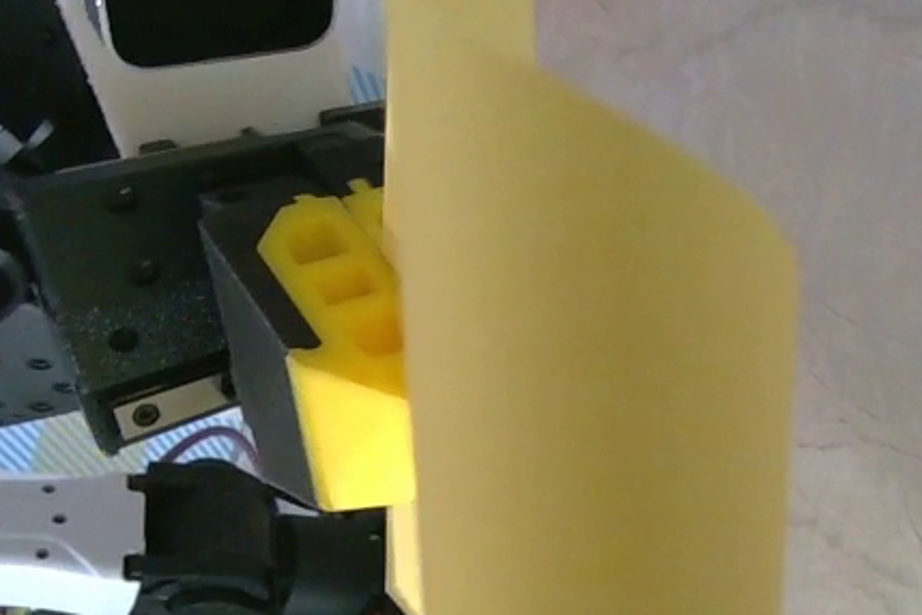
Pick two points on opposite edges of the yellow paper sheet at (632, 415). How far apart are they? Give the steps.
True size: about 2.6 cm
Edge pixels: (414, 419), (790, 413)
Apparent size = sqrt((790 - 414)^2 + (419 - 413)^2) = 376 px
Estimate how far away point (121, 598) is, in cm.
41.3
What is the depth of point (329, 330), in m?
0.14
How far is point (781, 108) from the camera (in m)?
0.34
